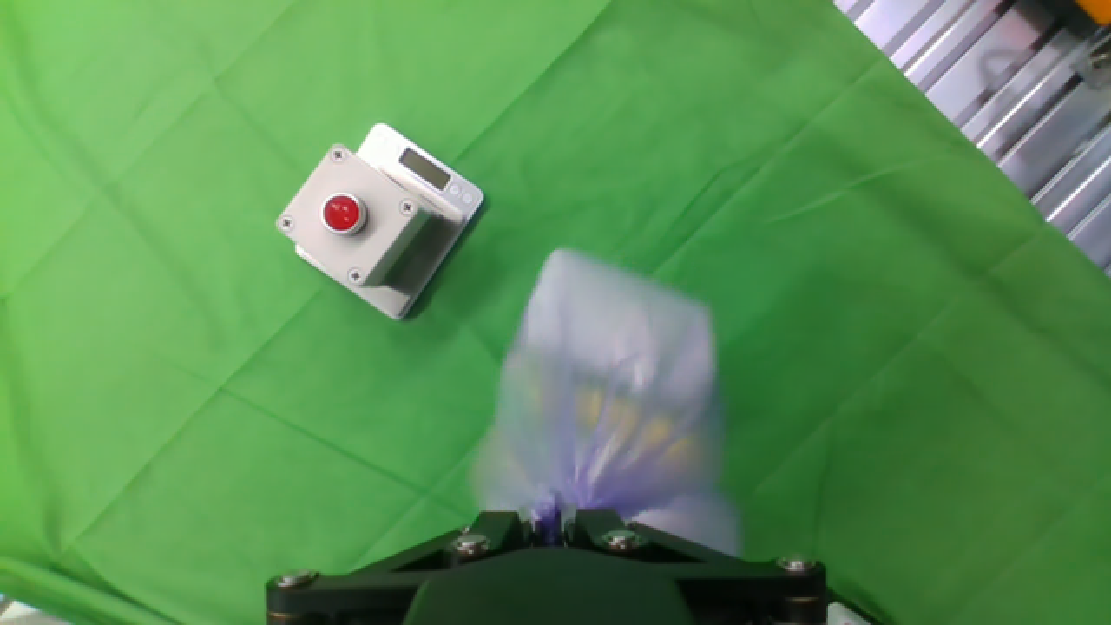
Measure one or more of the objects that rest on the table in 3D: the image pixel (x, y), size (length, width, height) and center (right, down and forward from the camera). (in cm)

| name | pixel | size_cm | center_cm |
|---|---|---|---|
| white digital scale | [379, 219] | [12.4, 10.6, 11.4] | [-13.6, -7.2, 58.6] |

